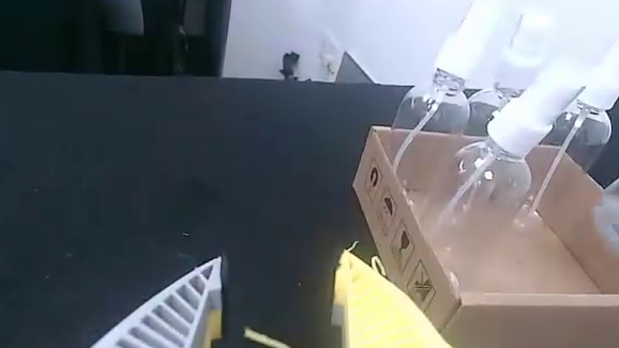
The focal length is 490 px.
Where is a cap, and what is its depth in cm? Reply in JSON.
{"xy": [464, 46], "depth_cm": 25.8}
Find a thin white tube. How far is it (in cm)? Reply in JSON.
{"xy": [584, 112], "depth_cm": 30.5}
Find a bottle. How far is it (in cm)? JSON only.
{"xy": [524, 56], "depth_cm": 26.2}
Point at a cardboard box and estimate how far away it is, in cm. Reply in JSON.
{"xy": [555, 298], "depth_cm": 24.0}
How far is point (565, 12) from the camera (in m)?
0.731
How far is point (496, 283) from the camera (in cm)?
32.1
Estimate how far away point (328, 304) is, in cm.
28.6
